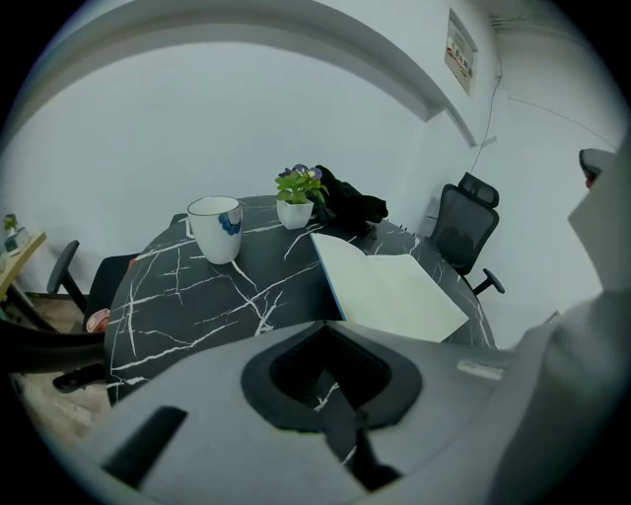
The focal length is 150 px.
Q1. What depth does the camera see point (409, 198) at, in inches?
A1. 36 inches from the camera.

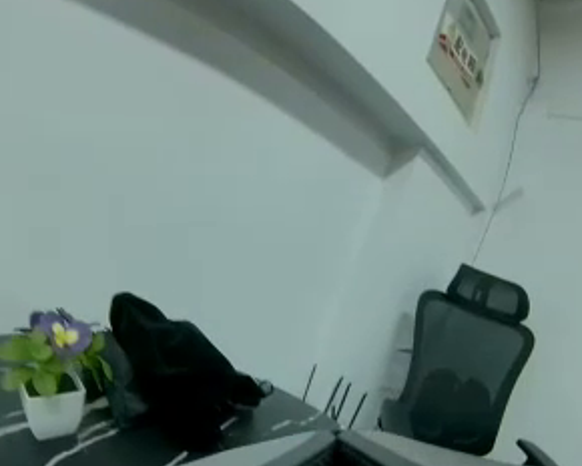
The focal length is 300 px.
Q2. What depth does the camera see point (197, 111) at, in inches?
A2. 26 inches from the camera.

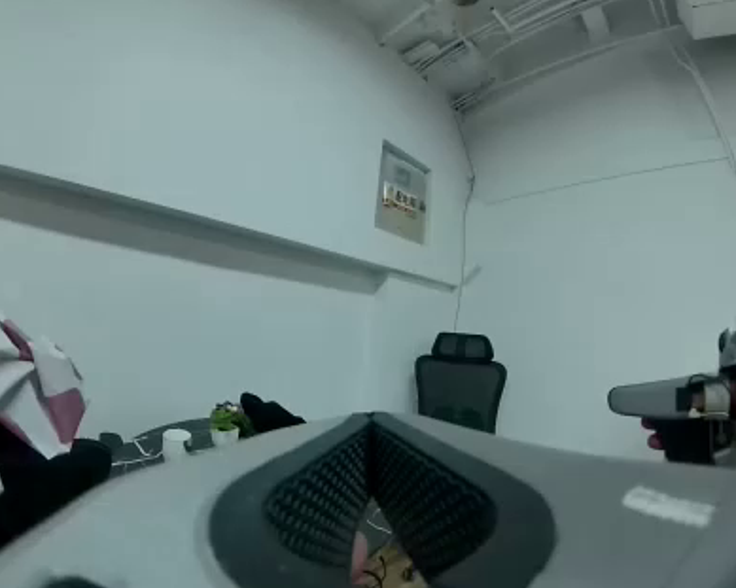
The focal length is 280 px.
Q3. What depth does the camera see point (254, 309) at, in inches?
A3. 47 inches from the camera.

